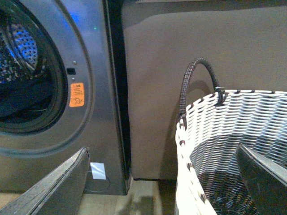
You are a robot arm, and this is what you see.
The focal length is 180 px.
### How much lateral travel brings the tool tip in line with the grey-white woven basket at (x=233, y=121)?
right by 20.4 centimeters

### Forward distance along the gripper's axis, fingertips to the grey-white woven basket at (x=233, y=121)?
27.7 centimeters

